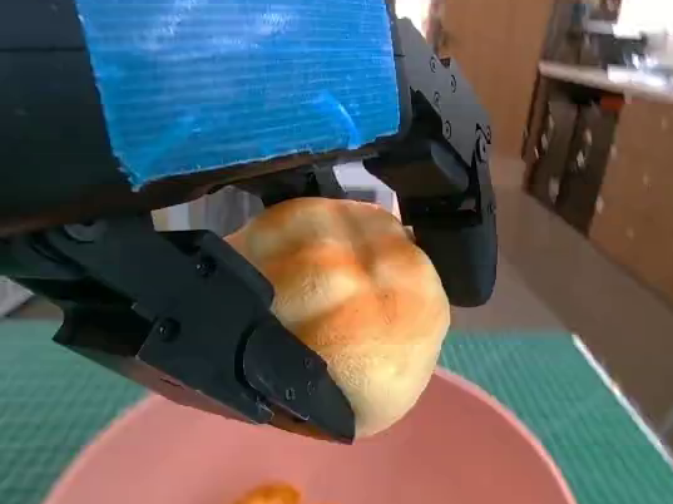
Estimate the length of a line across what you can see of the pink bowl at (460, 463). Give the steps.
True span ≈ 18.9 cm
Edge pixels: (87, 447), (542, 447)
Apparent span = 542 - 87 = 455 px
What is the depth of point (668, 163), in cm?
213.5
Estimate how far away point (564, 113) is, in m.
3.05
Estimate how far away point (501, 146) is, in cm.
398.3
